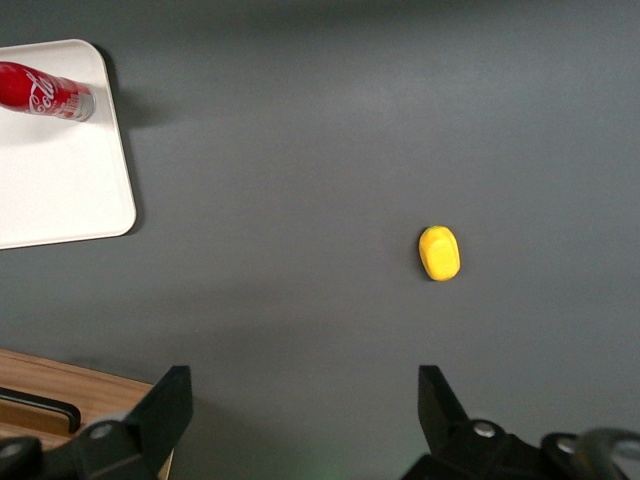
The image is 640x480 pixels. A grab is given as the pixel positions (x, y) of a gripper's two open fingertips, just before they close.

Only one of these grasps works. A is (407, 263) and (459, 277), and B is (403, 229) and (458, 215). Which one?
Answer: A

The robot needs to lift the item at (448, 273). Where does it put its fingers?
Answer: [[412, 257], [460, 245]]

